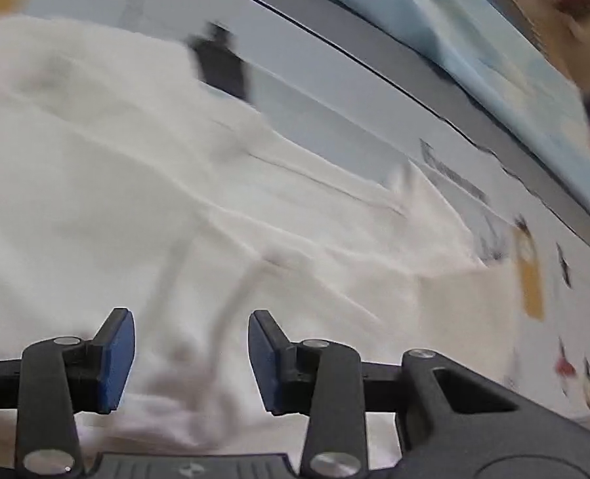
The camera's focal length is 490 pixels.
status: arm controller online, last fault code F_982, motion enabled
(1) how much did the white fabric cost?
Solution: i can't tell the price of the fabric from a photo.
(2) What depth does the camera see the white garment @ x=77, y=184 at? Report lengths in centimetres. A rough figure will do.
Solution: About 22 cm.
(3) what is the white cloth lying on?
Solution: a pale surface with small printed pictures
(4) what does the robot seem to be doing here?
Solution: it seems to be handling or folding a white piece of clothing.
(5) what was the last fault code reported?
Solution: F_982
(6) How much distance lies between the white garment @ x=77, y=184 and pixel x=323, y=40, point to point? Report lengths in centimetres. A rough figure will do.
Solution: 29 cm or so.
